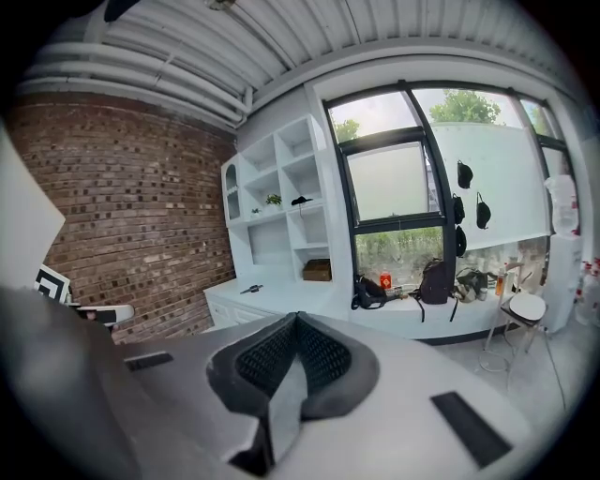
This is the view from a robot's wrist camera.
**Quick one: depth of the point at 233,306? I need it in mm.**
approximately 794 mm

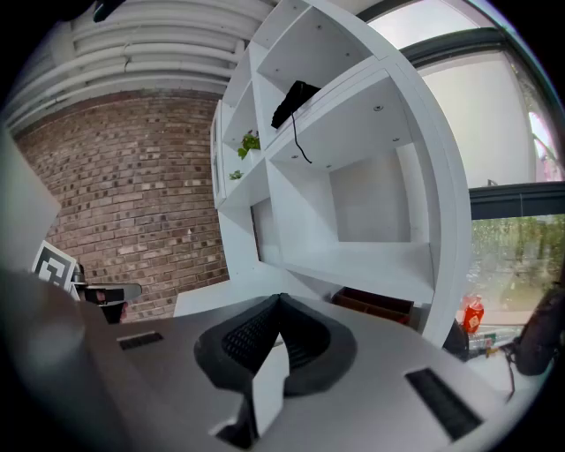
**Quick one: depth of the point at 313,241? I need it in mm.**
approximately 338 mm

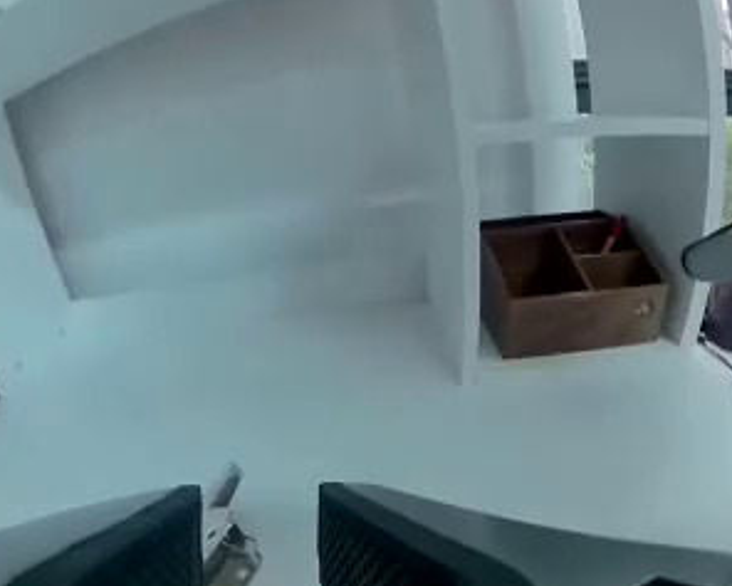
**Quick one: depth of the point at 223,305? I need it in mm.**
approximately 597 mm

